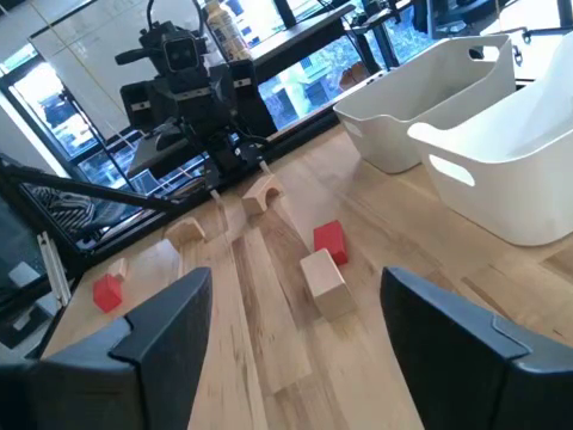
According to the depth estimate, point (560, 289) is 26.3 centimeters from the camera.
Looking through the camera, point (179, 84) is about 54.8 centimeters away.
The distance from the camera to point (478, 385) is 6.8 centimeters.
